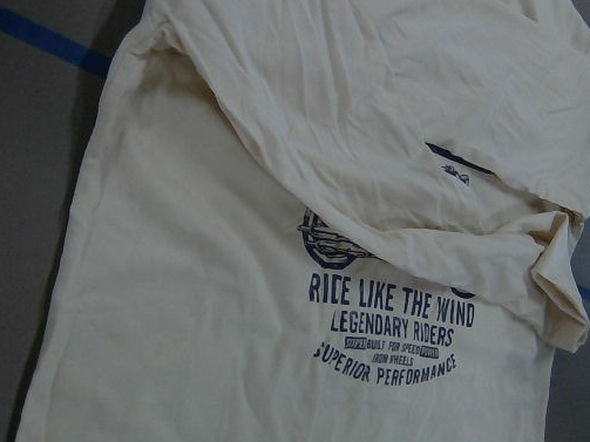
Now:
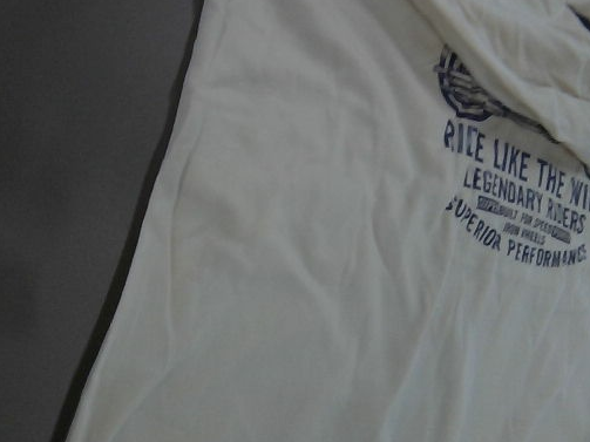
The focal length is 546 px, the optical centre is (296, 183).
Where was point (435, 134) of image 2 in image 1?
[300, 291]
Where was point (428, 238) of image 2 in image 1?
[299, 385]
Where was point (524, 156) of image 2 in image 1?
[390, 287]
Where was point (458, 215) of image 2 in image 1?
[325, 359]
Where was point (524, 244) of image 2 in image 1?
[393, 369]
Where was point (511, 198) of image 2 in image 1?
[378, 330]
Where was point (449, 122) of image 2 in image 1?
[314, 275]
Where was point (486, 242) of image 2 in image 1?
[355, 375]
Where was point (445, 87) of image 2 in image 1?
[309, 242]
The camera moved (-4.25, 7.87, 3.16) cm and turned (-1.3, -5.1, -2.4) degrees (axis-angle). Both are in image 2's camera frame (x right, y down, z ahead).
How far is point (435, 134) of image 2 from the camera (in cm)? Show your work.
Match in image 1: (300, 291)
Lens distortion: small
With the camera's turn undone = (300, 291) rotated by (1.3, 5.1, 2.4) degrees = (344, 280)
Shift in y = 280 - 134 = 146 px
Pixels from centre = 280 - 183 = 97 px
Depth = (focal length · move down - pixels from centre · move ahead) / shift = (546 · 7.87 - 97 · 3.16) / 146 = (4297.02 - 306.52) / 146 = 3990.5 / 146 = 27.3 cm
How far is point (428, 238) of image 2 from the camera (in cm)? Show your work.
Match in image 1: (299, 385)
Lens distortion: small
With the camera's turn undone = (299, 385) rotated by (1.3, 5.1, 2.4) degrees = (339, 373)
Shift in y = 373 - 238 = 135 px
Pixels from centre = 373 - 183 = 190 px
Depth = (focal length · move down - pixels from centre · move ahead) / shift = (546 · 7.87 - 190 · 3.16) / 135 = (4297.02 - 600.4) / 135 = 3696.62 / 135 = 27.4 cm
